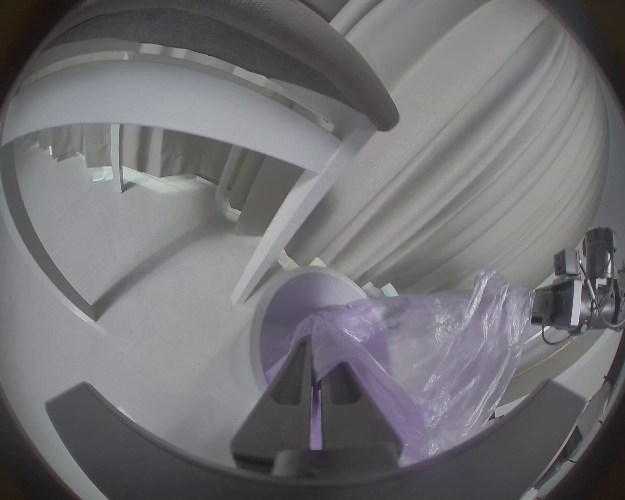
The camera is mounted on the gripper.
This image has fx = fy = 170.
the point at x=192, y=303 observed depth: 12.5 inches
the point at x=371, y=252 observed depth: 19.6 inches
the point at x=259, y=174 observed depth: 13.8 inches
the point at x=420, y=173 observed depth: 14.4 inches
